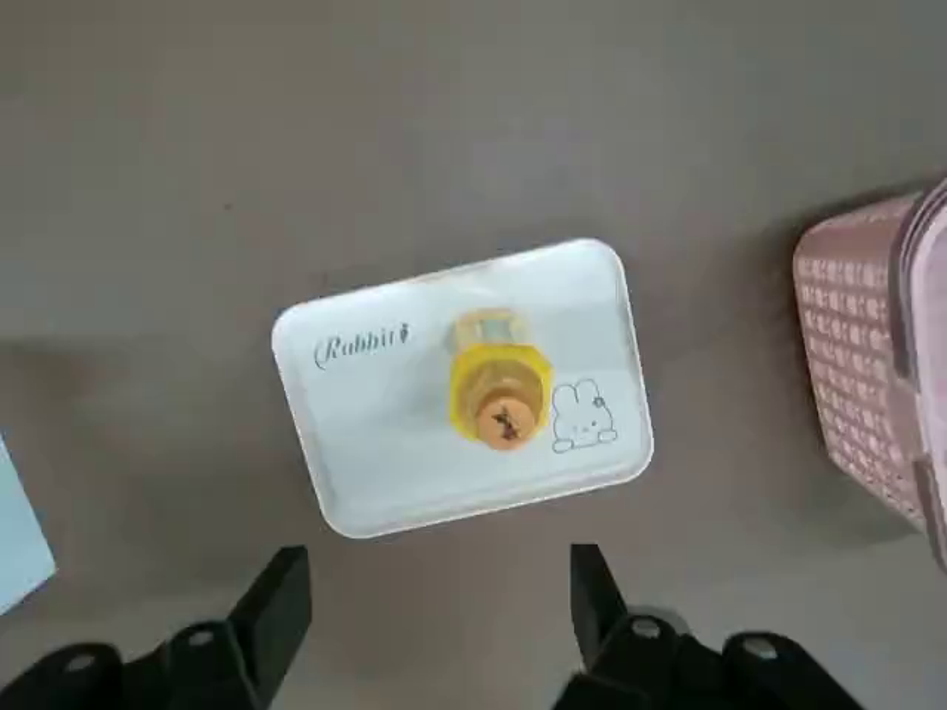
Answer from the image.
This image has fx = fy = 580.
Input: Tell me how much farther the gripper must advance to line up with the flat beige tray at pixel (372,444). Reply in plain English.
Output: Estimated 35.4 centimeters.
Input: I need to center on the flat beige tray. Shift left or right? Reply in plain English.
Output: Should be left.
